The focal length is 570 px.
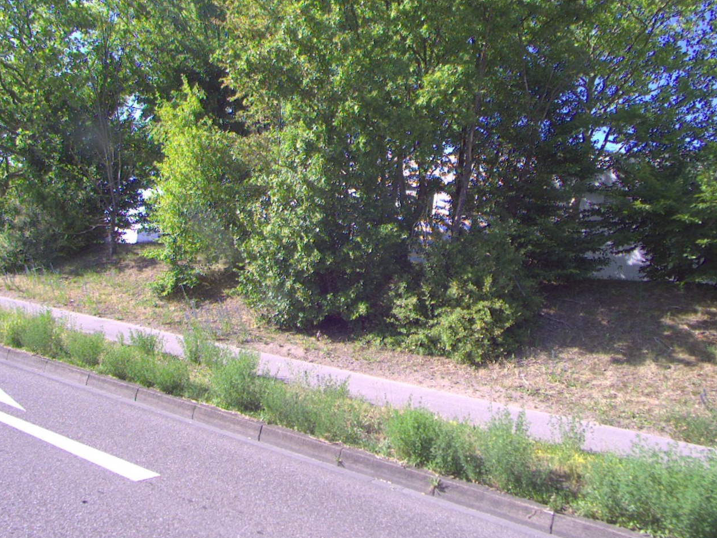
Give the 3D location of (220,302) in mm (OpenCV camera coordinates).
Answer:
(-3081, 720, 12506)

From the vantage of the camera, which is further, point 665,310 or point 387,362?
point 665,310

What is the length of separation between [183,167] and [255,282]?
3657 mm

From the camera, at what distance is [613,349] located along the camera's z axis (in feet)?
34.5

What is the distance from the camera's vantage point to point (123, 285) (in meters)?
16.8

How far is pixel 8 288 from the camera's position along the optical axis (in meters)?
16.8

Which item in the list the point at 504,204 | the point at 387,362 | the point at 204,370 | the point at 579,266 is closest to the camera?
the point at 204,370

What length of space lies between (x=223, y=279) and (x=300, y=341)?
17.6 feet

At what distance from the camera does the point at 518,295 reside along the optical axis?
37.4 feet

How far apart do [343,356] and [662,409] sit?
5374 millimetres

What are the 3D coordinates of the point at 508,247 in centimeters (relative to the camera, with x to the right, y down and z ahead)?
(296, -40, 1133)

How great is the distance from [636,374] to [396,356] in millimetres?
4162

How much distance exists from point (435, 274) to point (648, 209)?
3992mm

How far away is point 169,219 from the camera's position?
1434 centimetres

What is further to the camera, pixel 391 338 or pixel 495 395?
pixel 391 338

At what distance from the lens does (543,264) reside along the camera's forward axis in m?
13.1

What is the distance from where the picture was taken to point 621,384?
939 cm

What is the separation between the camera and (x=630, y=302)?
40.0ft

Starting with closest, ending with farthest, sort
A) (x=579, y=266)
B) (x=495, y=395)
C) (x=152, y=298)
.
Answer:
(x=495, y=395)
(x=579, y=266)
(x=152, y=298)

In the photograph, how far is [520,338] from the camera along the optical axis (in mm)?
10893

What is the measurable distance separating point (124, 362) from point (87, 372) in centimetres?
69

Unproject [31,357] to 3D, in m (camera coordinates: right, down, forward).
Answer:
(-4.87, 1.26, 8.19)

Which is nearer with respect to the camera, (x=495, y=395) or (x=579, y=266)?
(x=495, y=395)
